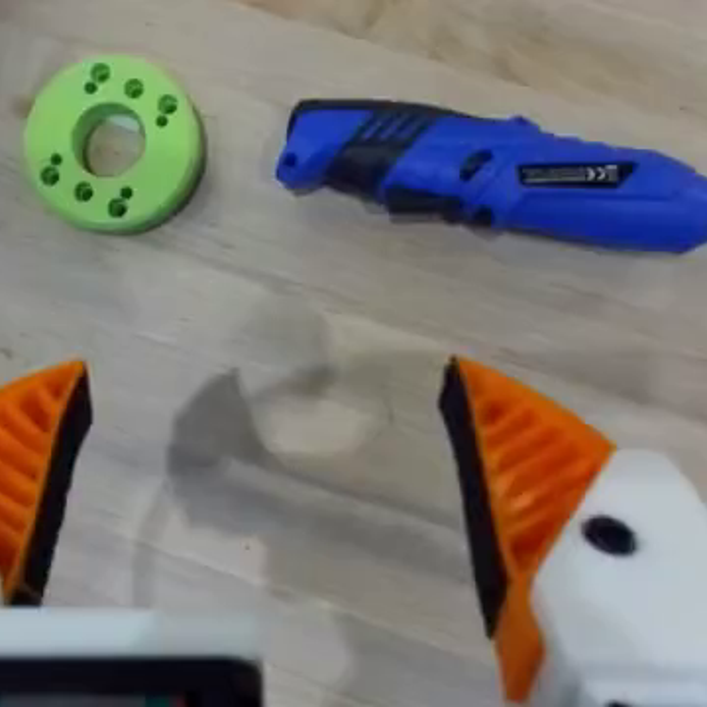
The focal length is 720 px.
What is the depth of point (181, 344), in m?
0.37
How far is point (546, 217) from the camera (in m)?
0.33
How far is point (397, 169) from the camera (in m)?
0.33
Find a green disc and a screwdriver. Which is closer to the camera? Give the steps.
Green disc: at (107, 87), depth ≈ 35.9 cm
Screwdriver: at (486, 173), depth ≈ 32.3 cm
Depths: 32.3 < 35.9
Closer to the camera: screwdriver
